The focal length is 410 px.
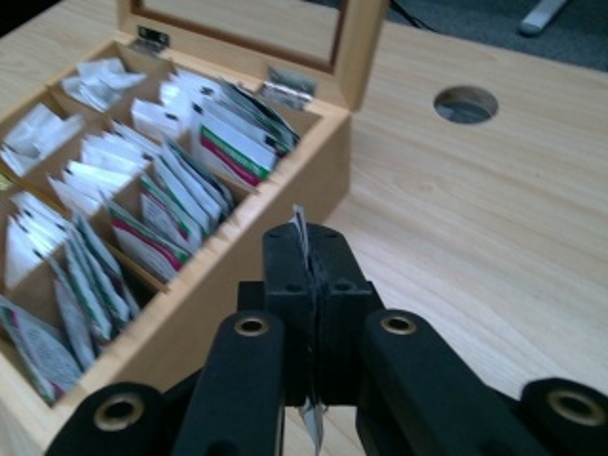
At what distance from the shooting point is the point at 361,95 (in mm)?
253

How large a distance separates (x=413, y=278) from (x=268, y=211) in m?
0.107

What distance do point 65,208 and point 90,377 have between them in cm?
12.1

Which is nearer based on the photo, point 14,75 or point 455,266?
point 455,266

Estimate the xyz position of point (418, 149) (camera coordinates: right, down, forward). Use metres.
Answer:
(0.088, -0.061, 0.329)

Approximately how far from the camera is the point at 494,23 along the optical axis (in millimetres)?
1530

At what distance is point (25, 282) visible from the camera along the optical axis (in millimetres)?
199

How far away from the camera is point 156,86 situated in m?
0.296

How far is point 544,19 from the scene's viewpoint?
148.1cm

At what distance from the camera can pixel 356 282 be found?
83 mm

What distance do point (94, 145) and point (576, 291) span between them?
1.004 feet

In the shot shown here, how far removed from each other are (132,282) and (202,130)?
0.320 ft

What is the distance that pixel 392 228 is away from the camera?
29.0cm

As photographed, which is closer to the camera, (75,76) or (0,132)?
(0,132)

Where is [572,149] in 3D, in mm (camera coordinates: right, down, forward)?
(194, -57, 317)

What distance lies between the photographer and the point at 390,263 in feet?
0.902

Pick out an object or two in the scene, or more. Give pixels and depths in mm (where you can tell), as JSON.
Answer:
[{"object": "box", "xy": [244, 257], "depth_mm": 219}, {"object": "single tea bag", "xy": [301, 228]}]

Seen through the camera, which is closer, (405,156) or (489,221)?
(489,221)
